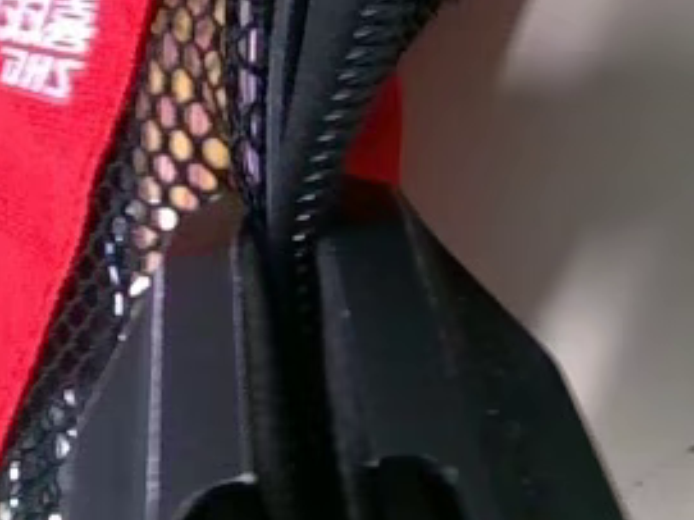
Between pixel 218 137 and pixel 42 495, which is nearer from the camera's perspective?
pixel 218 137

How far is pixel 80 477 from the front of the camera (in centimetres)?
6.6

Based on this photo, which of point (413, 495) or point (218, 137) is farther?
point (218, 137)

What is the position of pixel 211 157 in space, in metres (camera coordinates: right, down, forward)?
(-0.014, -0.010, 0.101)

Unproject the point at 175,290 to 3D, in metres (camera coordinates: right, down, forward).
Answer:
(-0.014, 0.002, 0.079)

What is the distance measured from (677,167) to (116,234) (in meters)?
0.059

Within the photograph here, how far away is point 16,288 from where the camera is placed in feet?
0.431

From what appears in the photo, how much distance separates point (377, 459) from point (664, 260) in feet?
0.149

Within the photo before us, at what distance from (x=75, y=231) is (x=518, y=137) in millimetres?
53

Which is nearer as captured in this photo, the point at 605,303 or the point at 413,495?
the point at 413,495

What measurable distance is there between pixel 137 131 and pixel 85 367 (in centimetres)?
3.0

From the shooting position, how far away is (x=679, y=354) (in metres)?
0.099

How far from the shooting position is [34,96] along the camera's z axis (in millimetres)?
127

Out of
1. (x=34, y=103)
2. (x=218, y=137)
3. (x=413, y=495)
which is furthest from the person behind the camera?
(x=34, y=103)

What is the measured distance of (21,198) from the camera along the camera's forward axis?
0.130 meters

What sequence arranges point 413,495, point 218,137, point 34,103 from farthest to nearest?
point 34,103 > point 218,137 > point 413,495

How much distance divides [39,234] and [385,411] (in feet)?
0.243

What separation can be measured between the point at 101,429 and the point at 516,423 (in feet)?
0.089

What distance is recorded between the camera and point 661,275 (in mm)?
99

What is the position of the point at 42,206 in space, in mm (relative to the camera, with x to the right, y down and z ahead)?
(-39, -7, 126)

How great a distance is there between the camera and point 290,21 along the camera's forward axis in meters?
0.082

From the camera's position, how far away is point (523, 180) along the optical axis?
10.5 centimetres

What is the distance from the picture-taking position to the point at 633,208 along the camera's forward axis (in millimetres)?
100
